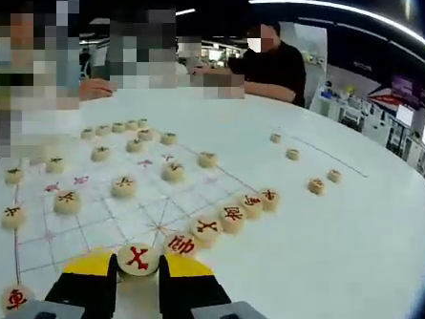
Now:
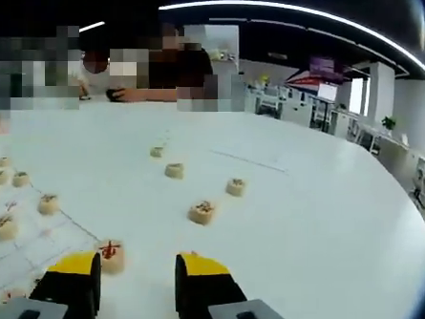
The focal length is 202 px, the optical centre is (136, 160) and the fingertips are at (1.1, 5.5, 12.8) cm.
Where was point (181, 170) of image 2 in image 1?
[298, 155]
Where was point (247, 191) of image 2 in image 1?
[342, 181]
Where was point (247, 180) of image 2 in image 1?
[342, 173]
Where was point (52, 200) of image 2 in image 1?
[212, 157]
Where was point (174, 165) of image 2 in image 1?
[293, 150]
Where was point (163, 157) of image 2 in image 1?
[280, 143]
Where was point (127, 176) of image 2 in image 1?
[259, 151]
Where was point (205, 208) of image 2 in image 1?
[319, 183]
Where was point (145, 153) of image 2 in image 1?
[266, 138]
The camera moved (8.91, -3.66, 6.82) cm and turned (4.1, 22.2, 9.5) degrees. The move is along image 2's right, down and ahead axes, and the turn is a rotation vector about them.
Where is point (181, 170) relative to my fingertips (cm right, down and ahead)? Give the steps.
In image 1: (298, 155)
Lens distortion: too large to triangulate
Depth by eye ≈ 27.4 cm
Right of the camera ≈ 6.3 cm
Down from the camera ≈ 1.4 cm
Offset = (right, down, depth) - fingertips = (6.3, 1.4, 27.4) - (1.1, 5.5, 12.8) = (5.2, -4.1, 14.6) cm
Between the fingers? no
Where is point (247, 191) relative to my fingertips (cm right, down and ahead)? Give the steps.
In image 1: (342, 181)
Lens distortion: too large to triangulate
Depth by eye ≈ 23.2 cm
Right of the camera ≈ 14.5 cm
Down from the camera ≈ 4.1 cm
Offset = (right, down, depth) - fingertips = (14.5, 4.1, 23.2) - (1.1, 5.5, 12.8) = (13.4, -1.4, 10.4) cm
Between the fingers? no
